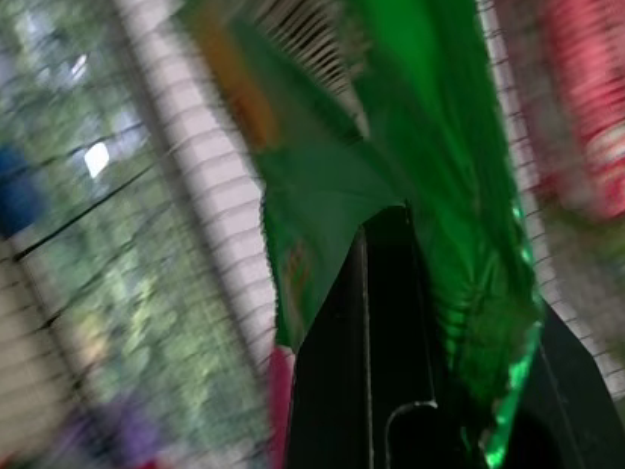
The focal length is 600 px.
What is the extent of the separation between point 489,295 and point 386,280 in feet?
0.04

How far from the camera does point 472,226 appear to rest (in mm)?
66

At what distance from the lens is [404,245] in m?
0.07

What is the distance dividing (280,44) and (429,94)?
0.05 meters

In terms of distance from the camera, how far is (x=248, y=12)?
113 mm

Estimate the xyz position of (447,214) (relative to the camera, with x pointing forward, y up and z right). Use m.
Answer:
(0.068, 0.002, 0.015)

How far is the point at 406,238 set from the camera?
0.07 m

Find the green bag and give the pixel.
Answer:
(391, 49)

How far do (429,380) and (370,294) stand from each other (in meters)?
0.01

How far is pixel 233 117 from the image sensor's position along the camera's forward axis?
0.16m

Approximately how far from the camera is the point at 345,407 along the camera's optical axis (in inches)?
2.47

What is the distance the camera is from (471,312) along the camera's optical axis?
0.217ft

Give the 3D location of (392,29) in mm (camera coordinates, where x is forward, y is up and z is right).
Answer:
(64, 23, 9)

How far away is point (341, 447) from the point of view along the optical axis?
0.200ft

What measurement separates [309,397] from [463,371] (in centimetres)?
1.7
